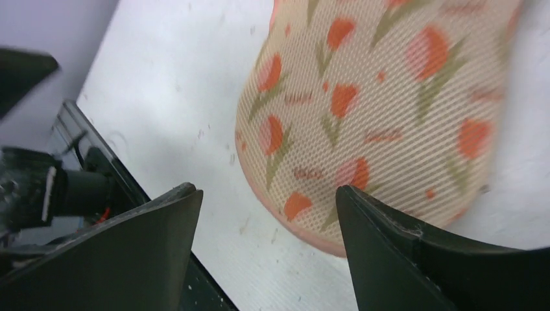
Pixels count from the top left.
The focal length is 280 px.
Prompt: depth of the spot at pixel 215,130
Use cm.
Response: 31.6 cm

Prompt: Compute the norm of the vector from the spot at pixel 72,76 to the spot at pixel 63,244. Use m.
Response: 0.631 m

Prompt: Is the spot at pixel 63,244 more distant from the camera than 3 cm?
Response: Yep

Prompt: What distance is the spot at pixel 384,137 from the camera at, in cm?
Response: 16.5 cm

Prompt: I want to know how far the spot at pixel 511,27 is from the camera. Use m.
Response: 0.138 m

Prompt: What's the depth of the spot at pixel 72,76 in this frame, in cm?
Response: 55.8 cm

